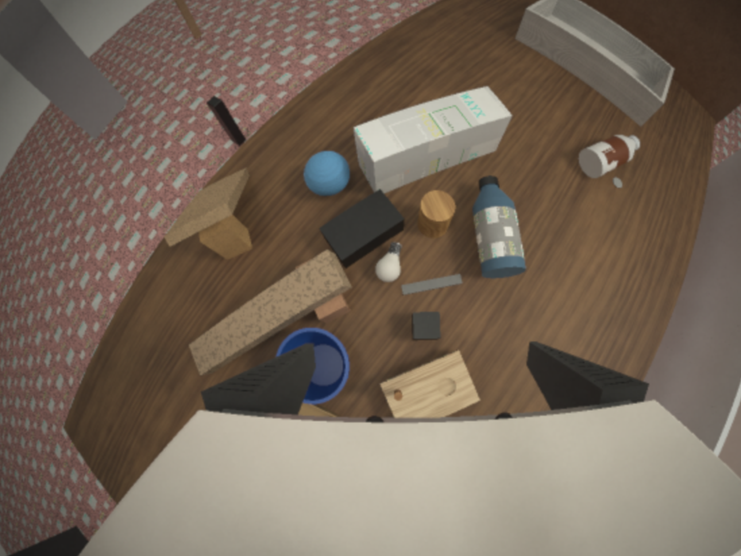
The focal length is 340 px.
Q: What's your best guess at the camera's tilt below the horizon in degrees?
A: 76°
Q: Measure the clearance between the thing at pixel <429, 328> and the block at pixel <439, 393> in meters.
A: 0.023 m
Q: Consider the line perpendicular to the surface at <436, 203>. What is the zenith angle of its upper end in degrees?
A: 0°
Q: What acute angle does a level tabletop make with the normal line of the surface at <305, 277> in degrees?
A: 76°
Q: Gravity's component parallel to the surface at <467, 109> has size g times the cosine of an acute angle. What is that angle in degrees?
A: 90°
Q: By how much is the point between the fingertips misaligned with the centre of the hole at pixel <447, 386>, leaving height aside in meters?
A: 0.065 m
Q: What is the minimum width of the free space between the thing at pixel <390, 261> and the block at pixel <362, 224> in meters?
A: 0.011 m
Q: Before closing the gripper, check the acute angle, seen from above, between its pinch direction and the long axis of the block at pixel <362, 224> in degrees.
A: 36°
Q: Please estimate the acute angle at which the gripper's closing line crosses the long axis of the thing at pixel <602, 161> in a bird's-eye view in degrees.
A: 31°
